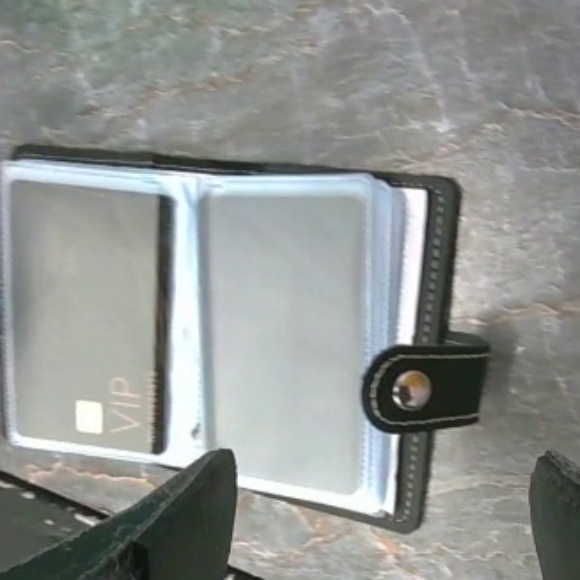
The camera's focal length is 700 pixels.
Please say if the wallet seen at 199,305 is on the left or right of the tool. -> Pretty sure it's left.
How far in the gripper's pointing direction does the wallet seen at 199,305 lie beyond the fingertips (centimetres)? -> I'd say 7.4 cm.
